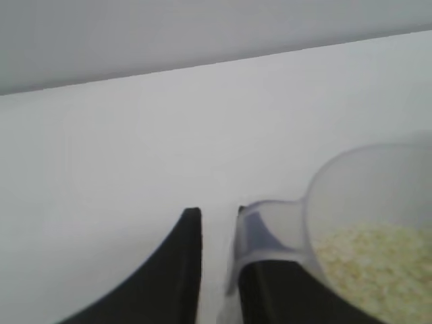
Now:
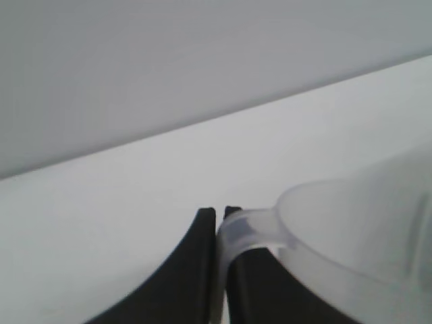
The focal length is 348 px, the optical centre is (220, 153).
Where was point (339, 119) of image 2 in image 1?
[388, 73]
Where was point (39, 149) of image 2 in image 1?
[45, 71]
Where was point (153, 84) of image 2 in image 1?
[172, 10]
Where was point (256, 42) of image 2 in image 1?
out of view
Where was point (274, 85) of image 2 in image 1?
[315, 29]
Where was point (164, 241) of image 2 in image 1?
[151, 179]
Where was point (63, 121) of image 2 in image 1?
[70, 42]
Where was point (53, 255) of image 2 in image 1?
[32, 178]
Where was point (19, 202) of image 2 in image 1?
[14, 121]
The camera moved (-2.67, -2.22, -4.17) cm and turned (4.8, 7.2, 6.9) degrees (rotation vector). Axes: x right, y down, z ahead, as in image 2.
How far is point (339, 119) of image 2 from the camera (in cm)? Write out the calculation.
In image 1: (388, 73)
Lens distortion: small
Corrected for the turn = (388, 73) rotated by (-4.8, -7.2, -6.9) degrees = (326, 91)
Disparity in y = 91 - 119 = -28 px
Pixels from centre = 91 - 153 = -62 px
Depth = (focal length * move down - pixels from centre * move ahead) / disparity = (348 * (-2.22) - (-62) * (-4.17)) / (-28) = (-772.56 - 258.54) / (-28) = -1031.1 / (-28) = 36.8 cm
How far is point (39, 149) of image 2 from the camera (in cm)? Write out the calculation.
In image 1: (45, 71)
Lens distortion: small
Corrected for the turn = (45, 71) rotated by (-4.8, -7.2, -6.9) degrees = (-18, 122)
Disparity in x = -18 - 39 = -57 px
Pixels from centre = -18 - 220 = -238 px
Depth = (focal length * move right - pixels from centre * move ahead) / disparity = (348 * (-2.67) - (-238) * (-4.17)) / (-57) = (-929.16 - 992.46) / (-57) = -1921.62 / (-57) = 33.7 cm
